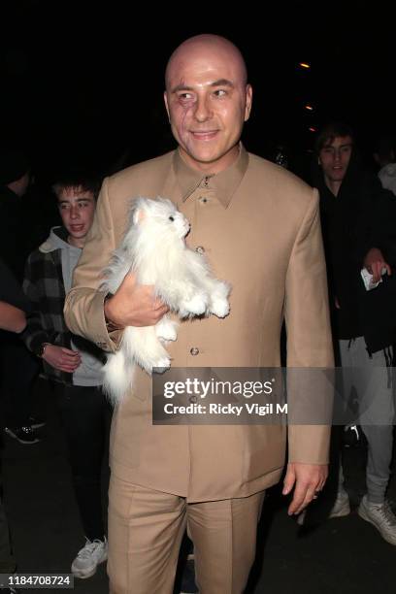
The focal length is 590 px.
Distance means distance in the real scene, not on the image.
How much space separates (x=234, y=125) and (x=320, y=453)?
113 cm

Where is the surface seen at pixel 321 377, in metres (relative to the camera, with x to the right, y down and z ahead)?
(0.43, 0.28, 2.05)

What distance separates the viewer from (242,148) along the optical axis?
207 centimetres

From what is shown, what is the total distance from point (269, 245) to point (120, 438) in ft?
2.76

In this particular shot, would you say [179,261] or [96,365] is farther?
[96,365]

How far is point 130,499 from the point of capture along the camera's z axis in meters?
1.99

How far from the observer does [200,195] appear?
78.2 inches

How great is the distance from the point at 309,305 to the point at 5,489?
3.28 metres

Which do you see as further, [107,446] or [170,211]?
[107,446]

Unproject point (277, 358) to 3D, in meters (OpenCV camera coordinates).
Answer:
(0.28, 0.22, 2.09)

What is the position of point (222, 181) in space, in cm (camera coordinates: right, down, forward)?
(8, -38, 199)

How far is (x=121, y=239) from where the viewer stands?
1945mm

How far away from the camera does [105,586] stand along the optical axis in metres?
3.30

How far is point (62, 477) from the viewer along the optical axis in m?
4.56

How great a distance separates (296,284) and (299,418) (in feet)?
1.53

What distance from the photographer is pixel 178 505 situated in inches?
79.4

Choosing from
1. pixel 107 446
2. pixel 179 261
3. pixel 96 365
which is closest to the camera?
pixel 179 261

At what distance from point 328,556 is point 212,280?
2422mm

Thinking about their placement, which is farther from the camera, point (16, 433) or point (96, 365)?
point (16, 433)

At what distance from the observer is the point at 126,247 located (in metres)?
1.86

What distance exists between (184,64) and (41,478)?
11.8 feet

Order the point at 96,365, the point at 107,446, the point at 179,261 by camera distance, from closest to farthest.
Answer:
the point at 179,261, the point at 96,365, the point at 107,446

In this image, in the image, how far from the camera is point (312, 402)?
2055mm
